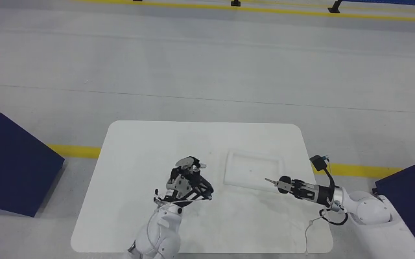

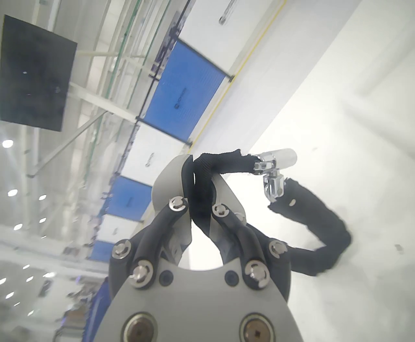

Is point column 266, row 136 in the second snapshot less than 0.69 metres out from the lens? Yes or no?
yes

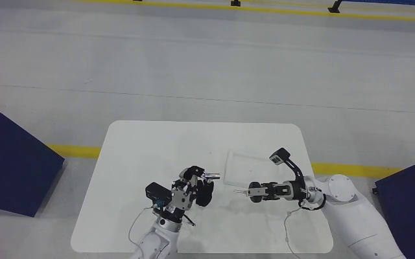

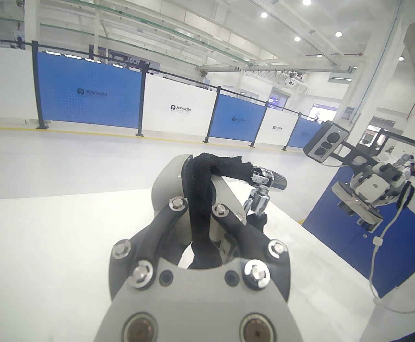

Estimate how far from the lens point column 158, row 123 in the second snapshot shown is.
about 3.1 metres

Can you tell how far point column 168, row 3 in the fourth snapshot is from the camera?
about 3.8 metres

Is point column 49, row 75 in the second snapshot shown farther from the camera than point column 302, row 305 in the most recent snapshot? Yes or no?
yes

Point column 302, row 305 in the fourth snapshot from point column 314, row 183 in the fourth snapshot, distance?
about 3.3 metres

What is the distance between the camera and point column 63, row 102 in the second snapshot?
about 2.5 metres

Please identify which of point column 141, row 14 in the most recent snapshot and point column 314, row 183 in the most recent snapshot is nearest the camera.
point column 314, row 183 in the most recent snapshot

